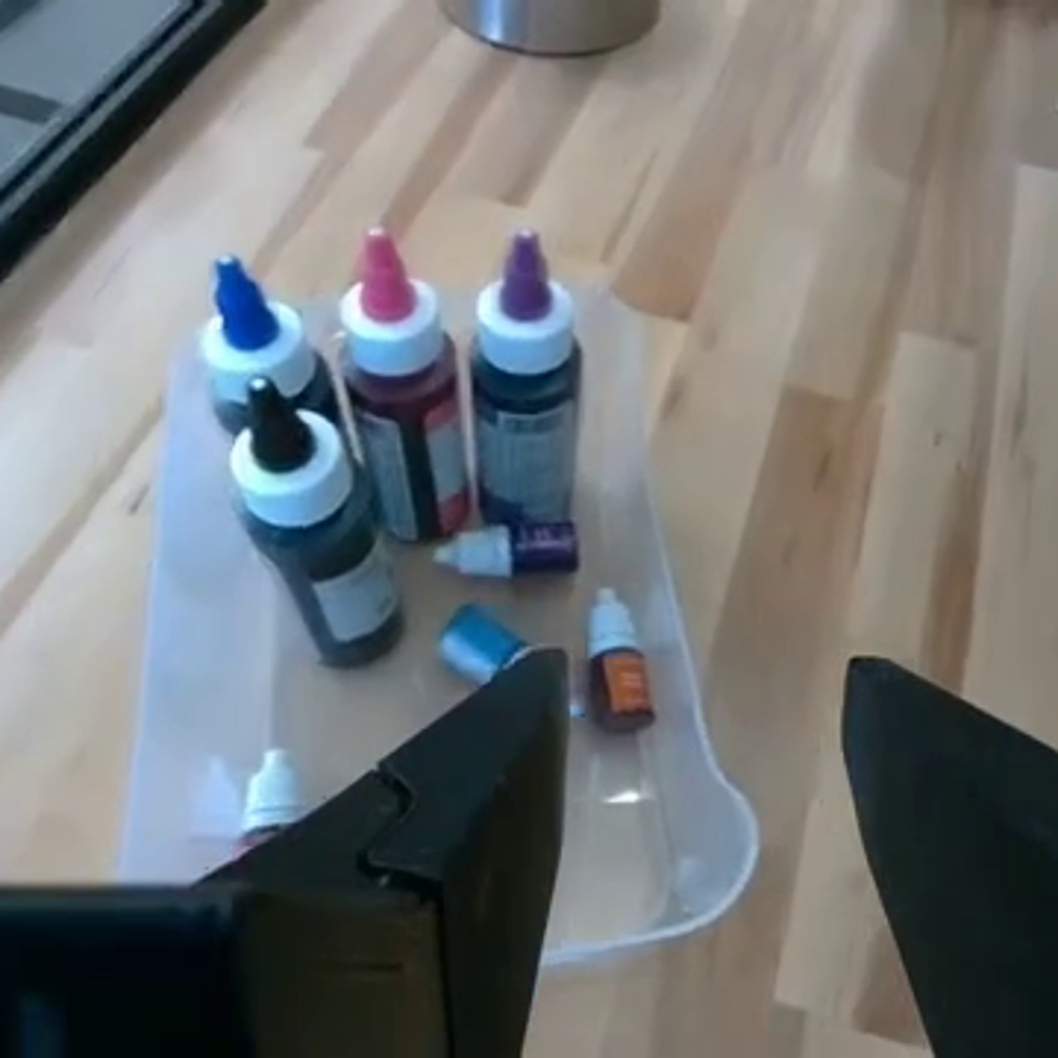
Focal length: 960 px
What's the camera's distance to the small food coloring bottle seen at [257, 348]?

25.5 cm.

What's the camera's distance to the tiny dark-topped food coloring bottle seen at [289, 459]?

23.7 cm.

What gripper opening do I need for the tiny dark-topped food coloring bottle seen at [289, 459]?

3.1 cm.

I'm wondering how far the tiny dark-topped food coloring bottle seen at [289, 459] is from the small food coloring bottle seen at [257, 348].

4.0 cm.

